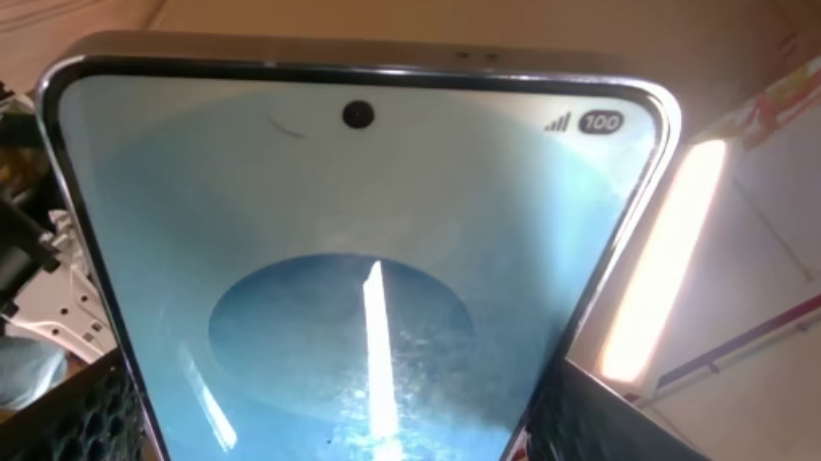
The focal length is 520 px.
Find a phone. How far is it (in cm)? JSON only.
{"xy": [357, 203], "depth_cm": 6.7}
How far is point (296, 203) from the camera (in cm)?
6.8
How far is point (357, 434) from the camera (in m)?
0.095
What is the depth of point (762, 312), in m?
2.177
